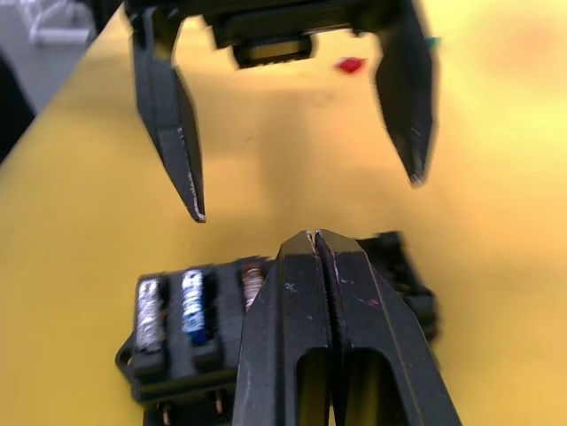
Judging by eye, the point at (131, 370) is 11 centimetres from the camera.
Measured point to point, the point at (190, 154) and the point at (205, 263) are 5 centimetres apart.
The extra depth of the point at (190, 154) over the point at (288, 294) is 4 centimetres.
The segment joining the point at (79, 79) and the point at (162, 33) has a length of 19 centimetres.
Of the point at (283, 209) and the point at (79, 79), the shallower in depth is the point at (283, 209).
Measured from the camera, the point at (162, 33) is 12 centimetres away.
The segment joining the point at (131, 370) and the point at (288, 294) has a length of 7 centimetres.
The depth of the point at (205, 263) is 15 centimetres.
